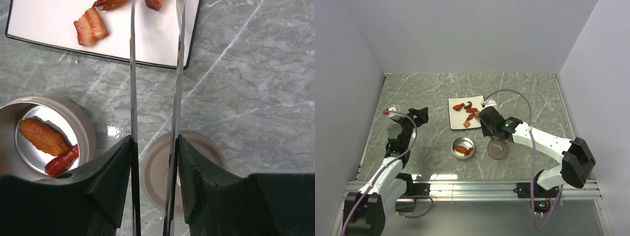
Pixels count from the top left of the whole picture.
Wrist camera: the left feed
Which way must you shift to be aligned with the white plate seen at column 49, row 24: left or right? left
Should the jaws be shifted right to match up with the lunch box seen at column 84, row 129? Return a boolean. False
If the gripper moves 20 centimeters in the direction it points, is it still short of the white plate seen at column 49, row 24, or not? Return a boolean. False
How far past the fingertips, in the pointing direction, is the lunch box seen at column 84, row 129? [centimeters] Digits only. 4.8
